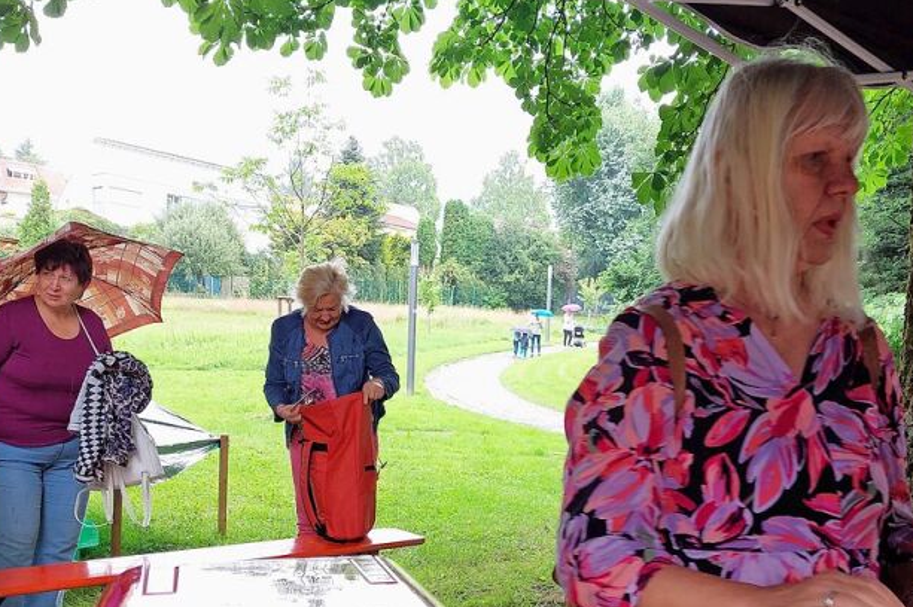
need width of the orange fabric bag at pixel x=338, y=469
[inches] I'd put it at 10.5 in.
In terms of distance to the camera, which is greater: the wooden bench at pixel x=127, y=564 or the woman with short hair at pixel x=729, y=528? The farther one is the wooden bench.
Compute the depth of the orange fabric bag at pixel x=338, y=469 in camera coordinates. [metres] Approximately 4.846 m.
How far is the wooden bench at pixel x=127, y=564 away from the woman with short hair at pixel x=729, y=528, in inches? roughly 92.5 in
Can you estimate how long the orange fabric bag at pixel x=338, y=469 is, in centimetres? 51.4 cm, roughly.
